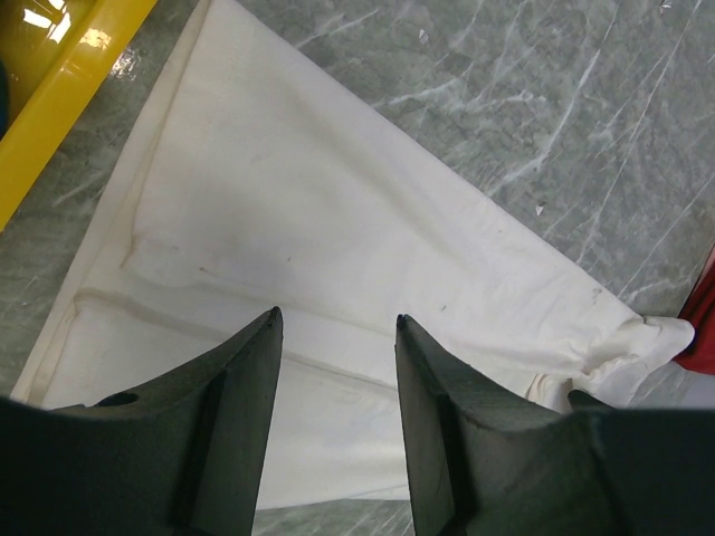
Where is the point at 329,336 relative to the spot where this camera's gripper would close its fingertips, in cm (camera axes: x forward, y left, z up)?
(13.8, 1.2, -2.5)

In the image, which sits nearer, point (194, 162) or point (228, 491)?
point (228, 491)

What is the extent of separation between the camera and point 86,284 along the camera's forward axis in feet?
0.665

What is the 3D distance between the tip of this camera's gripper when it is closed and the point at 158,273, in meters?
0.117

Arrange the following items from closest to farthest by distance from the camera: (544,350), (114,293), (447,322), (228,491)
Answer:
(228,491) < (114,293) < (447,322) < (544,350)

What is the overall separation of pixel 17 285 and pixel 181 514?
170 mm

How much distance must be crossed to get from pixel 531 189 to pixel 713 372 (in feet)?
1.651

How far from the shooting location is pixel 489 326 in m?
0.370

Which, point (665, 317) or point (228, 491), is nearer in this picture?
point (228, 491)

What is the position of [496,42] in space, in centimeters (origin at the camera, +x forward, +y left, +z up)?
(28.1, -9.1, 14.8)

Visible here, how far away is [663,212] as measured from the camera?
47.3 cm

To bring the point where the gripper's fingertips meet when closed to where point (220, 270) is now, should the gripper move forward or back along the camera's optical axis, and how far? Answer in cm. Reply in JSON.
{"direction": "forward", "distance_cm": 8.5}

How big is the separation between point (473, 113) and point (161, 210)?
0.204 metres

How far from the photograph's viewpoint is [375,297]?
0.970 feet

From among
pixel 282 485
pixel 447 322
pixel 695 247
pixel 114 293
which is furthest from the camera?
pixel 695 247

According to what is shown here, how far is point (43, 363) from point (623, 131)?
460 millimetres

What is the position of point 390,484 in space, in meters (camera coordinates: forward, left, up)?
(0.374, -0.030, -0.183)

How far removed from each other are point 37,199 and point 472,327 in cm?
29.9

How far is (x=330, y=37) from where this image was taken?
22.4 cm

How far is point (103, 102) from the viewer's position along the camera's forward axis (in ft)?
0.602

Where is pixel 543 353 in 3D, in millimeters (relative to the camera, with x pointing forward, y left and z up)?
(434, -187, -82)

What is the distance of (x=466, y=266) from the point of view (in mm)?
330

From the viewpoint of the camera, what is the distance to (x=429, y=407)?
3.30 inches

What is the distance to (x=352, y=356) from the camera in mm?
303

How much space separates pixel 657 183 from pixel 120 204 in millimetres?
491

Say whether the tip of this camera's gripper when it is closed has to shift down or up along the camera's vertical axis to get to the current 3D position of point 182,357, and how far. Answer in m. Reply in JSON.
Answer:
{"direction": "down", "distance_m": 0.030}

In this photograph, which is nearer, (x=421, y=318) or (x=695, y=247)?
(x=421, y=318)
